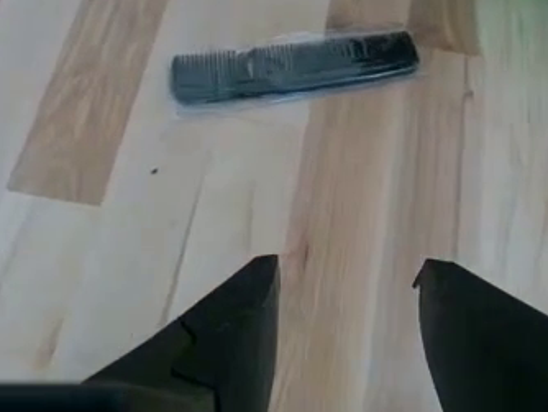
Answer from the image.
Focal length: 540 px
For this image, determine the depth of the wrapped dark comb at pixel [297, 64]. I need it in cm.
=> 27.6 centimeters
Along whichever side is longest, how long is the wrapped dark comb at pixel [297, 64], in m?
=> 0.128 meters
